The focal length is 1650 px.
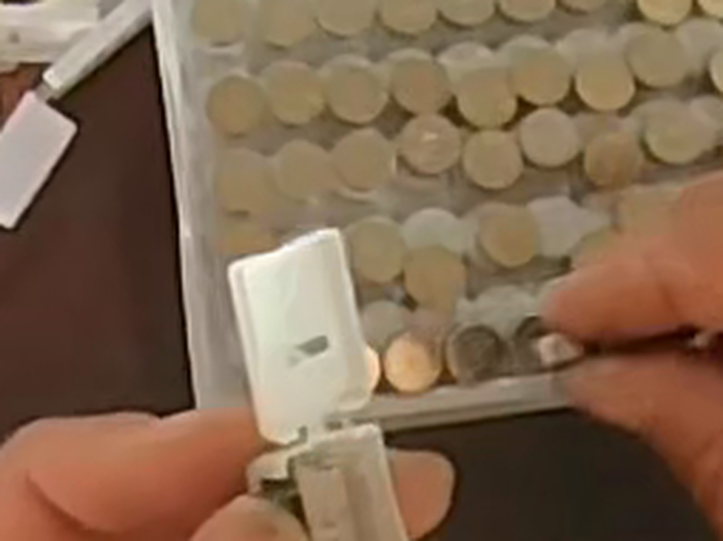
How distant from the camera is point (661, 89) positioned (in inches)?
12.58

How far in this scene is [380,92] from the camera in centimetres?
31.0

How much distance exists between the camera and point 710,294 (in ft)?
0.77

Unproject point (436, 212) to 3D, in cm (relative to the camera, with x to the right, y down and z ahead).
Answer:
(1.4, -1.1, 31.3)

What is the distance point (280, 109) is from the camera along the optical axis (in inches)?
12.10

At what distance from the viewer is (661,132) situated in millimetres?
318

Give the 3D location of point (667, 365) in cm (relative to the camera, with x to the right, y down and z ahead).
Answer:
(4.6, 1.4, 25.5)

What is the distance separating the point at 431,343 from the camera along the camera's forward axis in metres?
0.31

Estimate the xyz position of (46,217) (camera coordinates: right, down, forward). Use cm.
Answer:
(-6.4, -1.1, 33.4)

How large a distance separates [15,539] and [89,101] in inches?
4.34

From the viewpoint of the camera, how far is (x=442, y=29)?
1.034ft

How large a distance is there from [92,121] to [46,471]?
10.3cm

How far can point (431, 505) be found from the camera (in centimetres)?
25.3

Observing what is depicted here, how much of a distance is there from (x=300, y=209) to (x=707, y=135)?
7.8 cm

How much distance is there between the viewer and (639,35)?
321 millimetres

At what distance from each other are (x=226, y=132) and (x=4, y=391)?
0.07 metres
